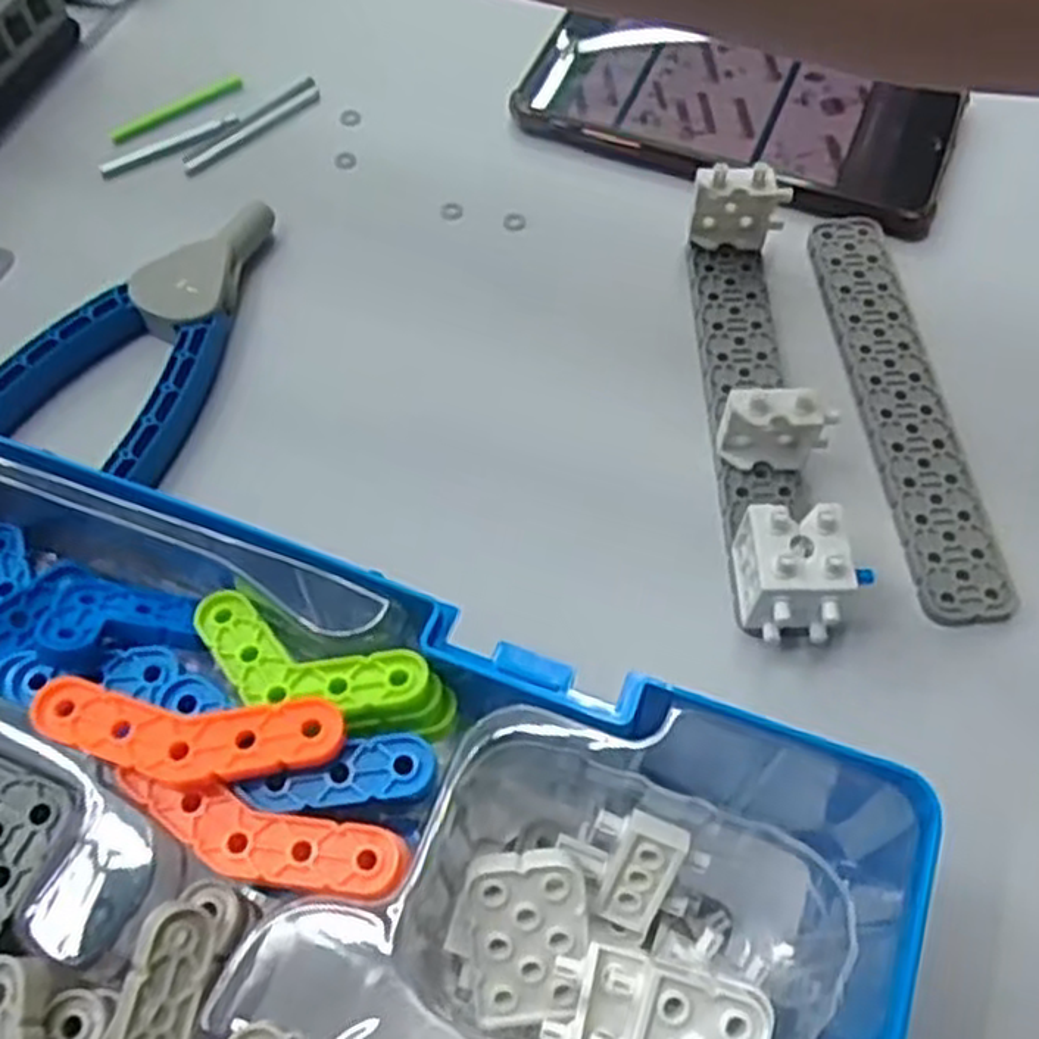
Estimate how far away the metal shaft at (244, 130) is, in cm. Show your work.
Edges: (184, 170), (319, 90)
Real span ≈ 6.0 cm
Span in pixels = √((319 − 184)² + (170 − 90)²) = 157 px
Focal length ≈ 990 px
Distance = focal length × real span ÷ span in pixels = 990 × 6.0 ÷ 157 = 37.8 cm
